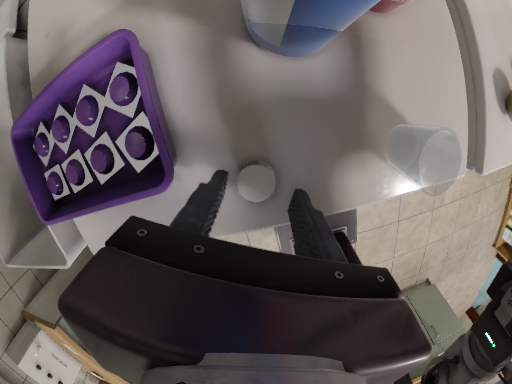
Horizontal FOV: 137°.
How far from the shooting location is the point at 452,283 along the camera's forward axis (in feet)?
4.971

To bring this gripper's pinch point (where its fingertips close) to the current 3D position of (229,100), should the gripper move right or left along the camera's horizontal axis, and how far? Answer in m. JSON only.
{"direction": "left", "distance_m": 0.028}

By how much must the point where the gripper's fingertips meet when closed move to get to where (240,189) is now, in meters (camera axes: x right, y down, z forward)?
(-0.018, -0.003, 0.020)

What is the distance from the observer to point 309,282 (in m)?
0.064

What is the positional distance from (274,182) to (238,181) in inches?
1.34

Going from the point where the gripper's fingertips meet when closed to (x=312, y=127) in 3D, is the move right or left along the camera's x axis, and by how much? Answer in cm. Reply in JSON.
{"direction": "right", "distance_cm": 5.2}

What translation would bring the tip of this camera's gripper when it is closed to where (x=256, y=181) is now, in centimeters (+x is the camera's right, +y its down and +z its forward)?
(-0.2, -1.0, 1.6)

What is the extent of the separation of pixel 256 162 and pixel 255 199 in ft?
0.118

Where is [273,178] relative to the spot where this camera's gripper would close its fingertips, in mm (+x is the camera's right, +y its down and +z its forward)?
(14, -13, 15)

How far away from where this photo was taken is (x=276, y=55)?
0.559 ft

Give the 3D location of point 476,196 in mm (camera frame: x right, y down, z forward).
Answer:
(1843, 38, 1116)

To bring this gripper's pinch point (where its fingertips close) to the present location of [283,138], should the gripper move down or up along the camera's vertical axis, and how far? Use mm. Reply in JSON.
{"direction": "up", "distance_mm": 52}

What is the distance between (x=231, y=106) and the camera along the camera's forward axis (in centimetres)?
19.1

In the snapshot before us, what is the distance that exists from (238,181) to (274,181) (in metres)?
0.034

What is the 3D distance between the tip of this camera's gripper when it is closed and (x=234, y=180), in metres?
0.043

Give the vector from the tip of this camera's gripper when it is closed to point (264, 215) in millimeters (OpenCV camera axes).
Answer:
(7, 26, 48)

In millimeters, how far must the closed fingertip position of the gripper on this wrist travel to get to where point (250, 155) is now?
43

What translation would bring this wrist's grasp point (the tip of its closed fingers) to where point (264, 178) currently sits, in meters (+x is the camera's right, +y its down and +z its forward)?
(0.005, -0.013, 0.015)

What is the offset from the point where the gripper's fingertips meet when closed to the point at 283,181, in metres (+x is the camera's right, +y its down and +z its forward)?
(0.025, -0.011, 0.033)

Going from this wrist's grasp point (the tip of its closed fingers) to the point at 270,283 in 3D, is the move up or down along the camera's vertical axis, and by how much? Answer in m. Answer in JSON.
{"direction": "down", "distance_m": 0.027}
